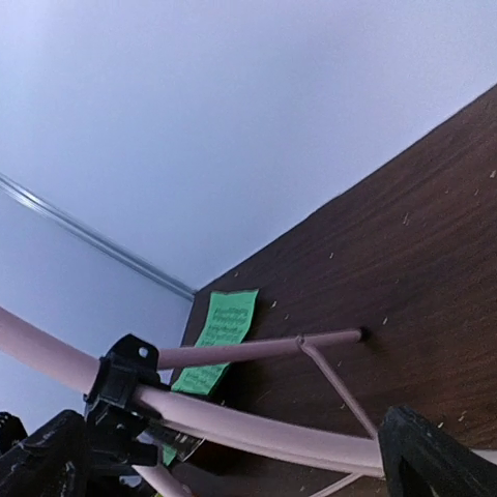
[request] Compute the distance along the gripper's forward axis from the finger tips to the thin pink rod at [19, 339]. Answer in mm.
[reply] 46 mm
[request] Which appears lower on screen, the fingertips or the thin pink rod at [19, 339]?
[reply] the fingertips
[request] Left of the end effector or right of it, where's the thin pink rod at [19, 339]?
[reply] left
